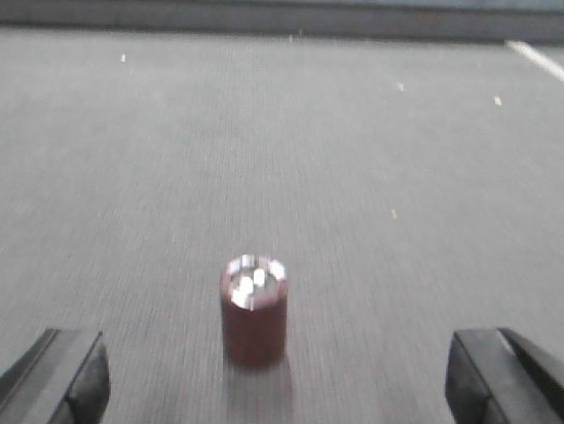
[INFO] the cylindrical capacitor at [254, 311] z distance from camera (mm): 211
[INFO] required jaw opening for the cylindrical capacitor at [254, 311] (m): 0.028
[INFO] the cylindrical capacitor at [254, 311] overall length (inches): 2.1
